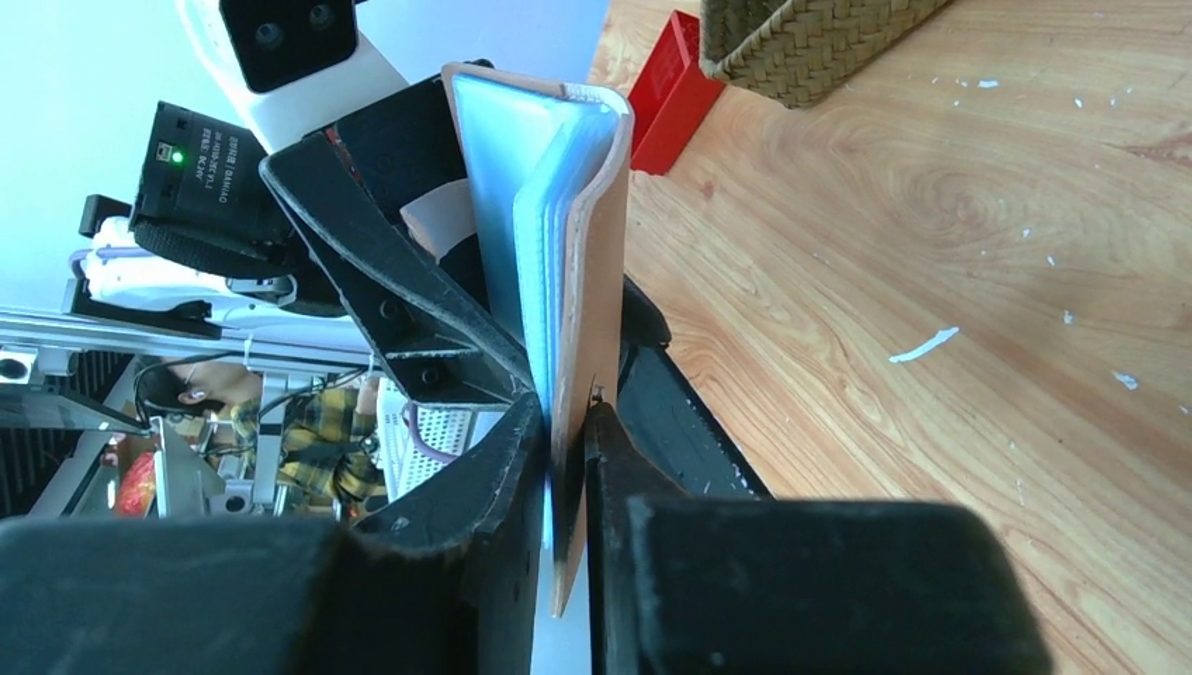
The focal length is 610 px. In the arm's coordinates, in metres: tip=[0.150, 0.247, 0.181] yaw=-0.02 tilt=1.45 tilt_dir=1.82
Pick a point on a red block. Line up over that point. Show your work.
Red block: pixel (672, 97)
Where the gripper would land: (1003, 459)
Gap right in the image ≈ -0.138 m
Gap up in the image ≈ 0.274 m
Image right, in the arm's axes = (cos(yaw), sin(yaw)) = (cos(-0.02), sin(-0.02)) = (1.000, -0.020)
Image up, in the arm's axes = (-sin(yaw), cos(yaw)) = (0.020, 1.000)
Move = gap right × image right + gap up × image up = -0.138 × (1.000, -0.020) + 0.274 × (0.020, 1.000) = (-0.133, 0.277) m
Goal = tip + move = (0.150, 0.247) + (-0.133, 0.277) = (0.017, 0.524) m
Length of the move = √((-0.133)² + 0.277²) = 0.307 m
Lined up before moving (within 0.02 m)? 0.307 ≥ 0.02, so no
